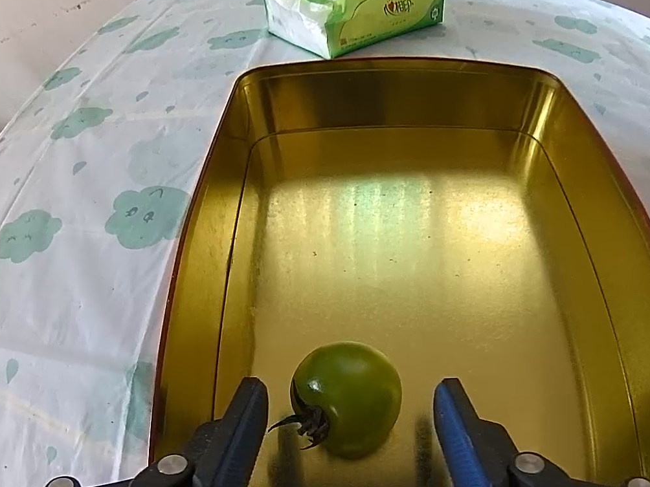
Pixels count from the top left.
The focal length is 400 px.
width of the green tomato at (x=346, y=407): 3.6 cm
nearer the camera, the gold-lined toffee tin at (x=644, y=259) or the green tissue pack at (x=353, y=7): the gold-lined toffee tin
